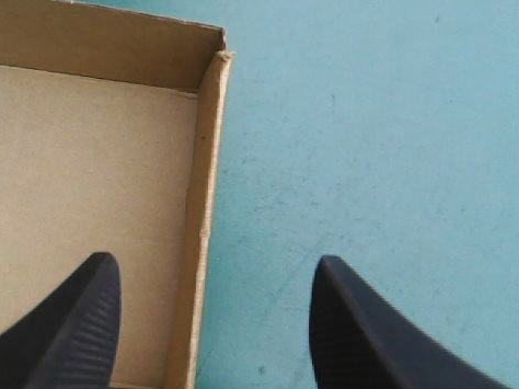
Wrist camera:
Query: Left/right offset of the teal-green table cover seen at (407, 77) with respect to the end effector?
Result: right 4.8 in
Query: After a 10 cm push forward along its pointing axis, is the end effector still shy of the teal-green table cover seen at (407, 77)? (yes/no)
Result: yes
